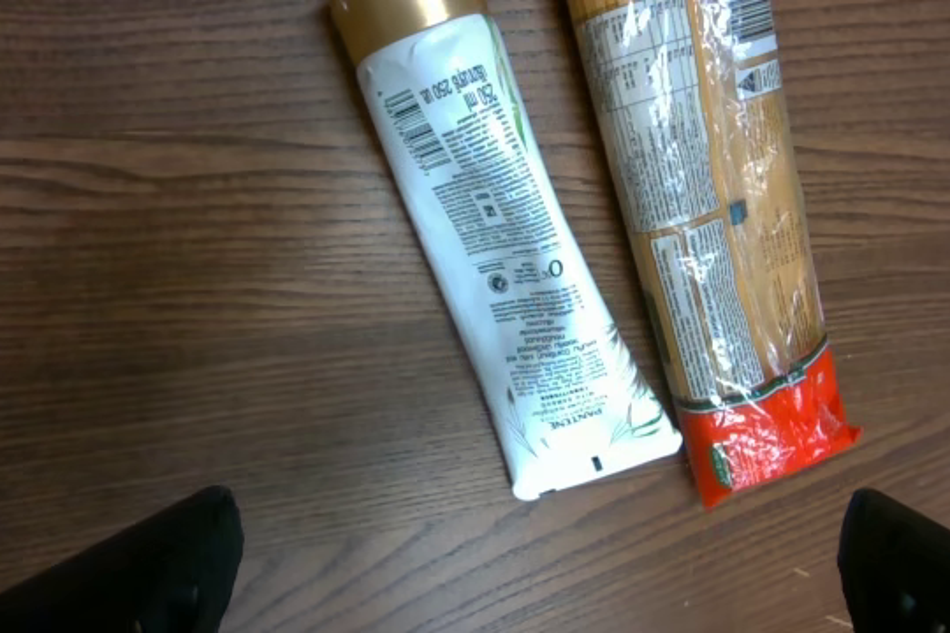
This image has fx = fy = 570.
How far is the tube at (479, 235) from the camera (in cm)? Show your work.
Physical size ≈ 5.3 cm
Edges: (426, 256), (559, 205)
Size in pixels = √((559 − 426)² + (256 − 205)²) = 142 px
Depth = focal length × physical size / size in pixels = 570 × 5.3 / 142 = 21.3 cm
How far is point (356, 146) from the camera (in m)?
0.211
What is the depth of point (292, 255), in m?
0.212
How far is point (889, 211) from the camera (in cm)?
30.2
